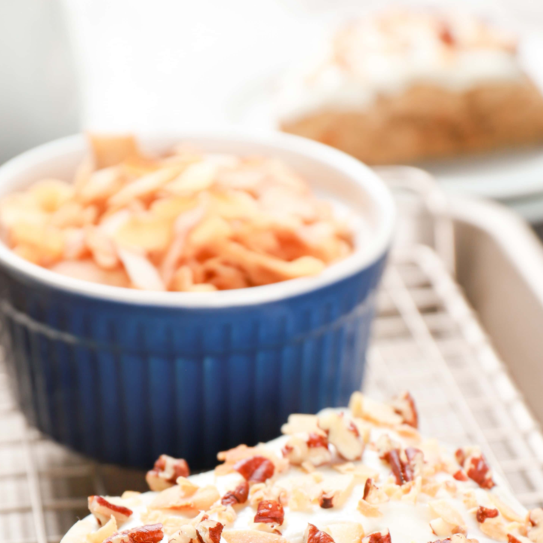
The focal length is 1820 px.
**Is it more than 7 inches from the camera to the ridged blue ceramic dish? Return a boolean.**
true

**Taking 12 inches as the threshold, is pixel 397,104 beyond it from the camera? Return a boolean.**
true

**Pixel 349,535 closer than 34 inches to the lens? Return a boolean.**
true

**Farther one, pixel 177,200 or pixel 16,60?**
pixel 16,60

